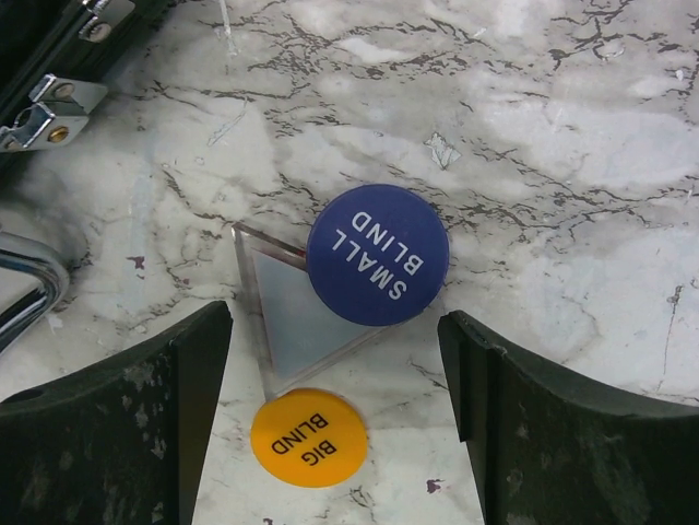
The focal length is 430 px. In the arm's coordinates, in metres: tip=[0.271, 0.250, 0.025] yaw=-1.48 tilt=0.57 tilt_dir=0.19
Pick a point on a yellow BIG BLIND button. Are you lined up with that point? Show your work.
Yellow BIG BLIND button: pixel (308, 439)
Spot straight below the gripper: (337, 315)
Error right in the picture ≈ -0.014 m
Error up in the picture ≈ -0.058 m
Picture right, in the arm's axes = (cos(yaw), sin(yaw)) = (cos(-1.48), sin(-1.48)) = (0.091, -0.996)
Picture up, in the arm's axes = (-sin(yaw), cos(yaw)) = (0.996, 0.091)
Move = error right * picture right + error up * picture up = -0.014 * (0.091, -0.996) + (-0.058) * (0.996, 0.091) = (-0.059, 0.009) m
New position = tip + move = (0.271, 0.250) + (-0.059, 0.009) = (0.212, 0.259) m
Distance to move = sqrt((-0.059)^2 + 0.009^2) = 0.060 m
Lined up (within 0.02 m)? 0.060 >= 0.02, so no
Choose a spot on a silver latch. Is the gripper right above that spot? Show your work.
Silver latch: pixel (43, 103)
Spot straight below the gripper: (337, 315)
Error right in the picture ≈ -0.070 m
Error up in the picture ≈ 0.071 m
Picture right, in the arm's axes = (cos(yaw), sin(yaw)) = (cos(-1.48), sin(-1.48)) = (0.091, -0.996)
Picture up, in the arm's axes = (-sin(yaw), cos(yaw)) = (0.996, 0.091)
Move = error right * picture right + error up * picture up = -0.070 * (0.091, -0.996) + 0.071 * (0.996, 0.091) = (0.064, 0.076) m
New position = tip + move = (0.271, 0.250) + (0.064, 0.076) = (0.335, 0.326) m
Distance to move = sqrt(0.064^2 + 0.076^2) = 0.099 m
Lined up (within 0.02 m)? 0.099 >= 0.02, so no
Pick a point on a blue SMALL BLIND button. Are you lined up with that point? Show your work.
Blue SMALL BLIND button: pixel (376, 253)
Spot straight below the gripper: (337, 315)
Error right in the picture ≈ 0.014 m
Error up in the picture ≈ 0.024 m
Picture right, in the arm's axes = (cos(yaw), sin(yaw)) = (cos(-1.48), sin(-1.48)) = (0.091, -0.996)
Picture up, in the arm's axes = (-sin(yaw), cos(yaw)) = (0.996, 0.091)
Move = error right * picture right + error up * picture up = 0.014 * (0.091, -0.996) + 0.024 * (0.996, 0.091) = (0.025, -0.012) m
New position = tip + move = (0.271, 0.250) + (0.025, -0.012) = (0.296, 0.238) m
Distance to move = sqrt(0.025^2 + (-0.012)^2) = 0.028 m
Lined up (within 0.02 m)? 0.028 >= 0.02, so no
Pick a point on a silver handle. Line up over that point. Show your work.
Silver handle: pixel (22, 290)
Spot straight below the gripper: (337, 315)
Error right in the picture ≈ -0.122 m
Error up in the picture ≈ 0.007 m
Picture right, in the arm's axes = (cos(yaw), sin(yaw)) = (cos(-1.48), sin(-1.48)) = (0.091, -0.996)
Picture up, in the arm's axes = (-sin(yaw), cos(yaw)) = (0.996, 0.091)
Move = error right * picture right + error up * picture up = -0.122 * (0.091, -0.996) + 0.007 * (0.996, 0.091) = (-0.004, 0.122) m
New position = tip + move = (0.271, 0.250) + (-0.004, 0.122) = (0.267, 0.372) m
Distance to move = sqrt((-0.004)^2 + 0.122^2) = 0.122 m
Lined up to begin with (within 0.02 m)? 0.122 >= 0.02, so no
